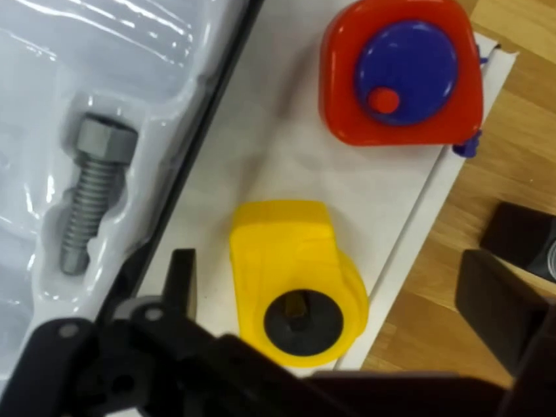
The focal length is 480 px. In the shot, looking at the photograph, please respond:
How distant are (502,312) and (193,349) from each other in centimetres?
9.1

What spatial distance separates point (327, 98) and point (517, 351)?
10.0cm

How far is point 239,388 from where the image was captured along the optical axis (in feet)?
0.275

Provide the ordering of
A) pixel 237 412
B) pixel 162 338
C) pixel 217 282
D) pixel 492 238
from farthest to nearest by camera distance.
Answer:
pixel 492 238 > pixel 217 282 > pixel 162 338 > pixel 237 412

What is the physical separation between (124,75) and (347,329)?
124mm

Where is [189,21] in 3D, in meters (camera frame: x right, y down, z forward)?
(-0.028, -0.058, 0.148)

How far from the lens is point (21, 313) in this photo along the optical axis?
18.6 cm

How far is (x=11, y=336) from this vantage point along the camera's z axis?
0.573ft

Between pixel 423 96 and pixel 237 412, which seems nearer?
pixel 237 412

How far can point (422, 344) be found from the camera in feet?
1.175

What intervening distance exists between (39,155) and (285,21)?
108 millimetres

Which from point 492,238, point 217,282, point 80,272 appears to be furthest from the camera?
point 492,238

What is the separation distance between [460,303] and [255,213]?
76 mm

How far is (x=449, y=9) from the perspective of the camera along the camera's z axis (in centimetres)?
16.7

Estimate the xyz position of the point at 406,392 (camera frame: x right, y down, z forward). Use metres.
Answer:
(0.024, 0.035, 0.094)

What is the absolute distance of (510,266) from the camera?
1.085ft

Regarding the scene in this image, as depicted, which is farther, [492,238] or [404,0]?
[492,238]

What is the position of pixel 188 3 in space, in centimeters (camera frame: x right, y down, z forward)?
(-2.7, -6.2, 14.5)

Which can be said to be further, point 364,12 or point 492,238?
point 492,238

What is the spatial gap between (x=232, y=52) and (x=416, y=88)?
2.56 inches

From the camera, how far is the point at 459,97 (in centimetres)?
17.7

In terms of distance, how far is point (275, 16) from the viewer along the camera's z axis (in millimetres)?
190

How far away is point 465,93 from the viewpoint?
0.177m
